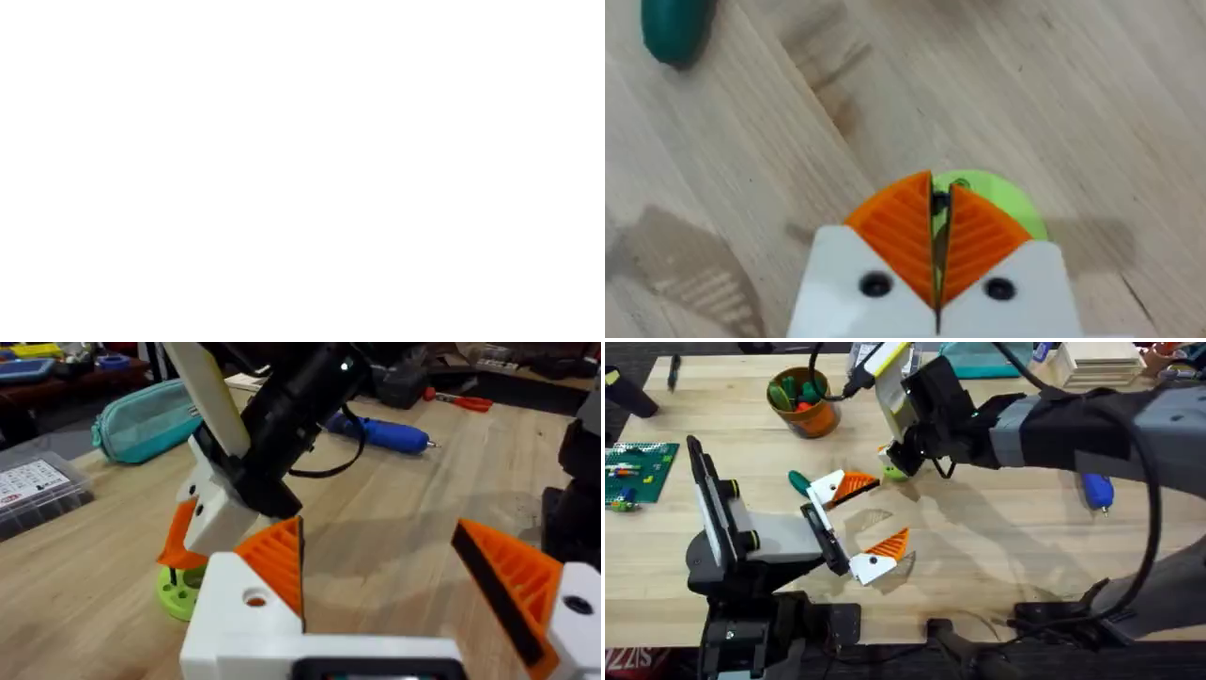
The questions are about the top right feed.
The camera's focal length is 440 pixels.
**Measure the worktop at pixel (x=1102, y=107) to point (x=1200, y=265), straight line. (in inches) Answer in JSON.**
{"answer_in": 4.3}

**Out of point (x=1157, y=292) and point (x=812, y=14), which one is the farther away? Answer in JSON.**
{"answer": "point (x=812, y=14)"}

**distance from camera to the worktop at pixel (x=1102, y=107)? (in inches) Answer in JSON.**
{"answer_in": 10.6}

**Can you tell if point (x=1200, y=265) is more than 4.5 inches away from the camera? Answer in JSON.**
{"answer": true}

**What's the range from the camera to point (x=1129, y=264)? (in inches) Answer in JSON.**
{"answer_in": 9.9}

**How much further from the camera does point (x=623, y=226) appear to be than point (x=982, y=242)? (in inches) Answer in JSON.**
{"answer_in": 4.2}

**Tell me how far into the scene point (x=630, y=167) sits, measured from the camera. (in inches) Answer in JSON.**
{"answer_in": 10.7}

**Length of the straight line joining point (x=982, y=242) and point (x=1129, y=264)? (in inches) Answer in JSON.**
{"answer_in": 5.5}

